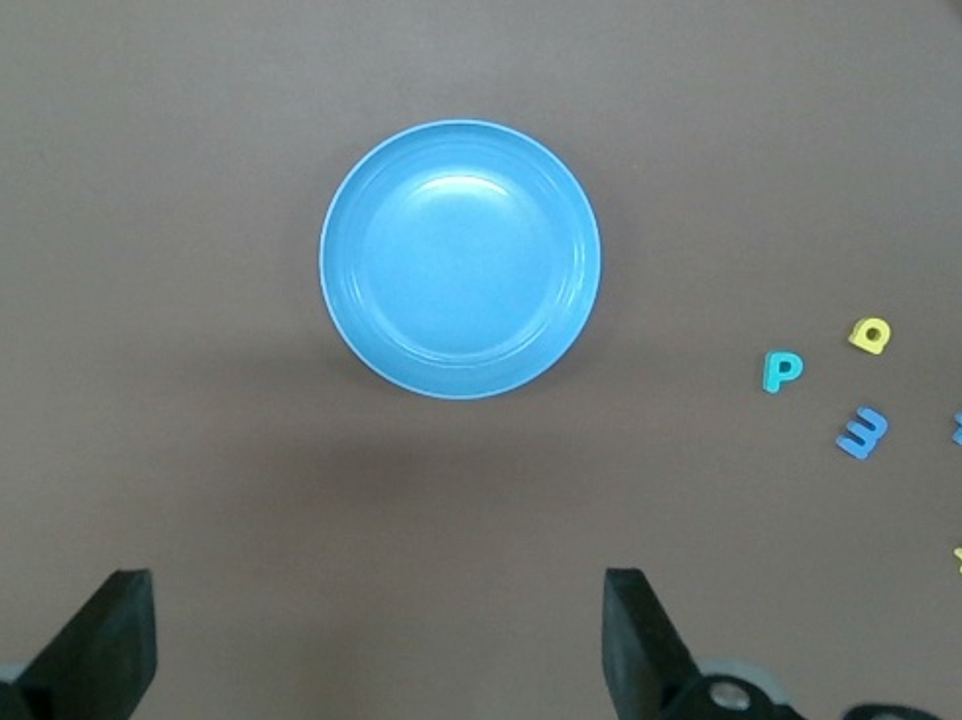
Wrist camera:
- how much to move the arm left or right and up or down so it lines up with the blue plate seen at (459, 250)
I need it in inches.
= 1.2 to the right, then 2.4 up
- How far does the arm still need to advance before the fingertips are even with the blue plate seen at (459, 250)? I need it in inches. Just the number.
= 15.6
